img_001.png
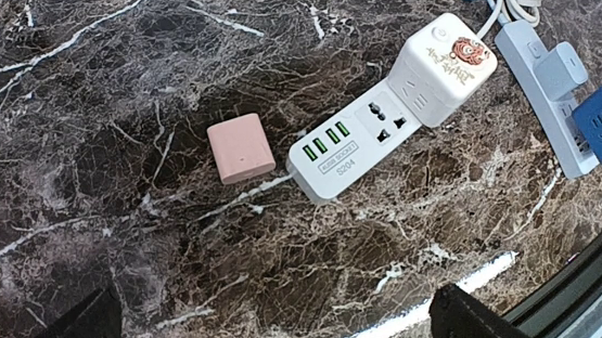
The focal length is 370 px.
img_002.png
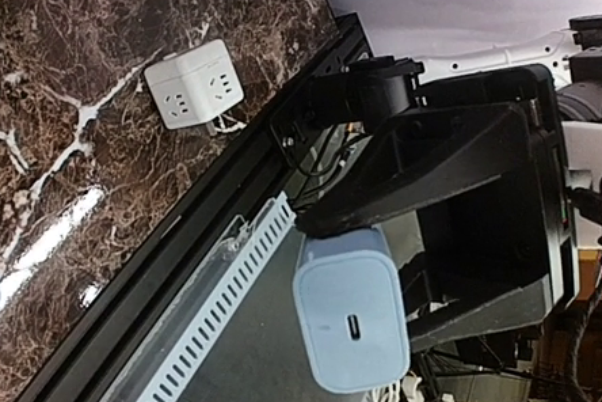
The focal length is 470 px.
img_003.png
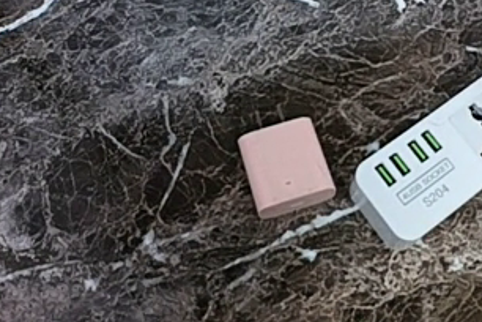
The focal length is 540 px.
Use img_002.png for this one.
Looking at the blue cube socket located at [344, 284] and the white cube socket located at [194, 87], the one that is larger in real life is the white cube socket.
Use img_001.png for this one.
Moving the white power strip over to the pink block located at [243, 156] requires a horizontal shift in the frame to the left.
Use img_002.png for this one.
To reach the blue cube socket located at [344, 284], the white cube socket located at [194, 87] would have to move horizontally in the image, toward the right.
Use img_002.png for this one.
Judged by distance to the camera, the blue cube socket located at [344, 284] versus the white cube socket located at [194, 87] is closer.
